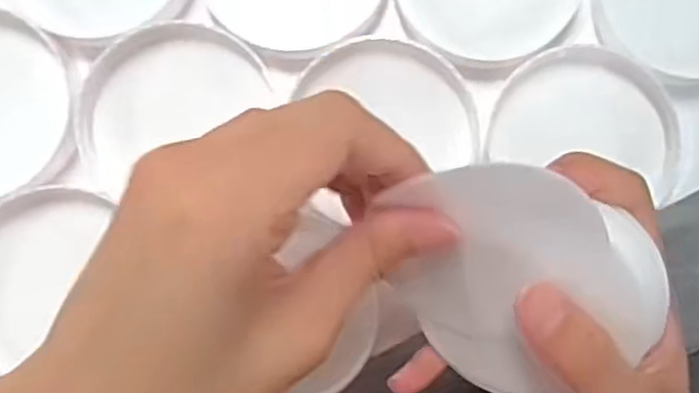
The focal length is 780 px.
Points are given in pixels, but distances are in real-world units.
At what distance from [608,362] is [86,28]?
0.244 m

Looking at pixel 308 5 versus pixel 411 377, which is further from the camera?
pixel 308 5

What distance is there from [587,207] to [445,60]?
0.122m

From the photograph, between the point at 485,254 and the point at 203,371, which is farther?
the point at 485,254

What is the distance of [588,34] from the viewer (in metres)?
0.323

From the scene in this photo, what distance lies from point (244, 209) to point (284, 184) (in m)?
0.012

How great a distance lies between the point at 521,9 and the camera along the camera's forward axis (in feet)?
1.051

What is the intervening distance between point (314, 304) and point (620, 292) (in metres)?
0.090

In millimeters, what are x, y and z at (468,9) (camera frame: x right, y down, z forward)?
(51, -79, 325)

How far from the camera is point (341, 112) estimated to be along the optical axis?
8.15 inches

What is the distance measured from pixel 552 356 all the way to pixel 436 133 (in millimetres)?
124

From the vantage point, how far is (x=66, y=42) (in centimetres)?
33.7

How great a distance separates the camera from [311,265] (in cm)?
22.3

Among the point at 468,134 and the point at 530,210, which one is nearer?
the point at 530,210

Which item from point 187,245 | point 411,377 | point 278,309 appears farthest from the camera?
point 411,377

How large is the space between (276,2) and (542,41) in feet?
0.368

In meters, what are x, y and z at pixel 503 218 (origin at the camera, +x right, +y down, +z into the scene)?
(0.045, 0.007, 0.224)

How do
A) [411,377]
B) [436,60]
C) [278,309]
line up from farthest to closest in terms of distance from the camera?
[436,60] → [411,377] → [278,309]

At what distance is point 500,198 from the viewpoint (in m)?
0.220

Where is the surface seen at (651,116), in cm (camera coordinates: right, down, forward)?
(12.6, -3.3, 31.4)

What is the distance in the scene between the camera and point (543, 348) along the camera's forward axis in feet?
0.742

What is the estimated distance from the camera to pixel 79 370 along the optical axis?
0.218 meters

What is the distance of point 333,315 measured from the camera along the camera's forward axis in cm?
22.2
